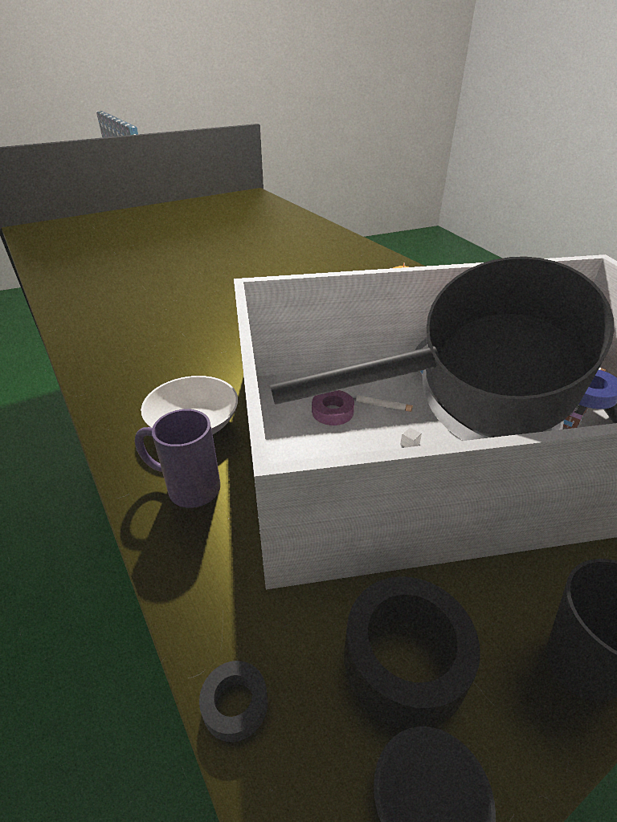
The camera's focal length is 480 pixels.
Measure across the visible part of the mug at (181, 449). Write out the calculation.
Physical size ≈ 11.7 cm
Endpoints: (162, 416), (211, 499)
Size in the image = √((211 − 162)² + (499 − 416)²) = 96 px
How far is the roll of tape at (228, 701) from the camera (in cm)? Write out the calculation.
Physical size ≈ 5.6 cm
Endpoints: (199, 701), (267, 701)
Size in the image = 267 − 199 = 68 px
Depth = focal length × physical size / size in the image = 480 × 5.6 / 68 = 39.5 cm
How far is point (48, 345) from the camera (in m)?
0.876
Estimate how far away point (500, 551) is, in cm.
52.4
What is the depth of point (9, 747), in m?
1.181
